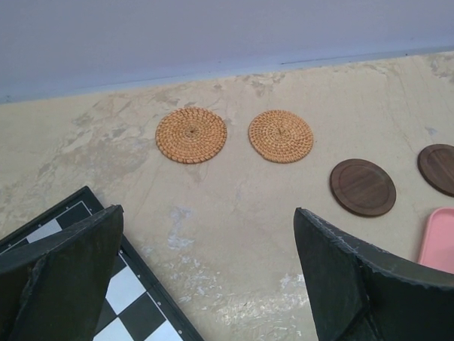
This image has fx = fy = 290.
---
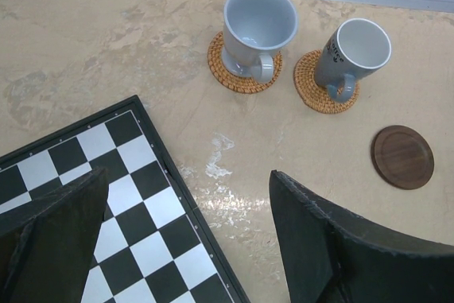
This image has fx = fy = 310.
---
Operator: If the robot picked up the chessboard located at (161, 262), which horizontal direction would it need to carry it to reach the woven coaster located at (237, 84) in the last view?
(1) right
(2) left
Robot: (1) right
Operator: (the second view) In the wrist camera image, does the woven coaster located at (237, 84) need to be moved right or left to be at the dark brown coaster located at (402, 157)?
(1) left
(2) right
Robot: (2) right
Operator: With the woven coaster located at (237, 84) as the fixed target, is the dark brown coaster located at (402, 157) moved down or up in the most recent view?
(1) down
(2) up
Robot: (2) up
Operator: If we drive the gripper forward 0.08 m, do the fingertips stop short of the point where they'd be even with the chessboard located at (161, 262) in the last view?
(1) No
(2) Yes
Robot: (1) No
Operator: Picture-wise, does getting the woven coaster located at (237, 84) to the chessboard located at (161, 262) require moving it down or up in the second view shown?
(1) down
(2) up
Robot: (1) down
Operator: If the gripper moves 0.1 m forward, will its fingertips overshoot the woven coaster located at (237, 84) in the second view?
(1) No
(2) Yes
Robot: (1) No
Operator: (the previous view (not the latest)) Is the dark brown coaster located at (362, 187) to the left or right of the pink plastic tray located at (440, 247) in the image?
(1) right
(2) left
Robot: (2) left
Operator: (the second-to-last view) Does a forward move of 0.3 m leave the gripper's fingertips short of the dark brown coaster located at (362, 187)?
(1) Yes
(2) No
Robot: (2) No
